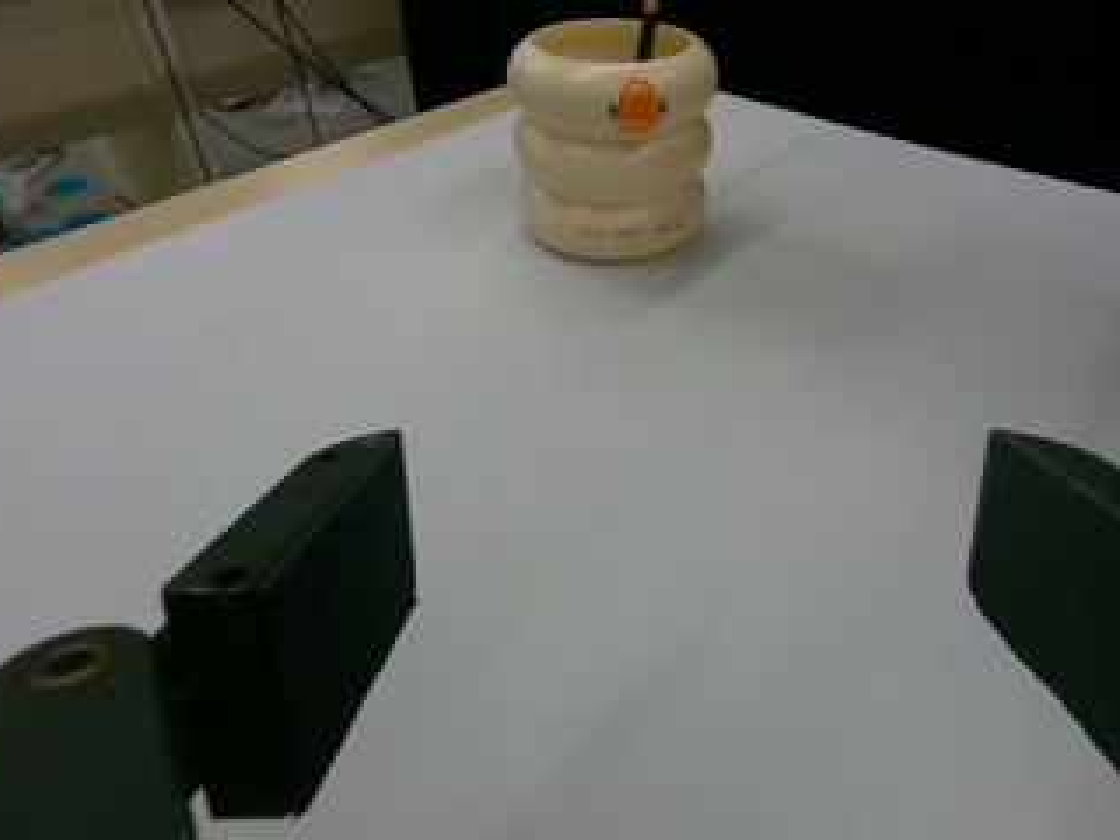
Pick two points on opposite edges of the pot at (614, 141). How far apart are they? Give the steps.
Actual size: about 9.8 cm
Opposite edges: (515, 144), (710, 124)
Apparent size = sqrt((710 - 515)^2 + (144 - 124)^2) = 196 px
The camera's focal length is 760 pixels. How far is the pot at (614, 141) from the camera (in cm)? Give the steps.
Depth = focal length * actual size / apparent size = 760 * 9.8 / 196 = 38.0 cm
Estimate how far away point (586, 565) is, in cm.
25.3
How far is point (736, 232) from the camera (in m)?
0.43
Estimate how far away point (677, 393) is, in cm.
32.3
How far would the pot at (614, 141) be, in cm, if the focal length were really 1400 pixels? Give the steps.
Depth = focal length * actual size / apparent size = 1400 * 9.8 / 196 = 70.0 cm
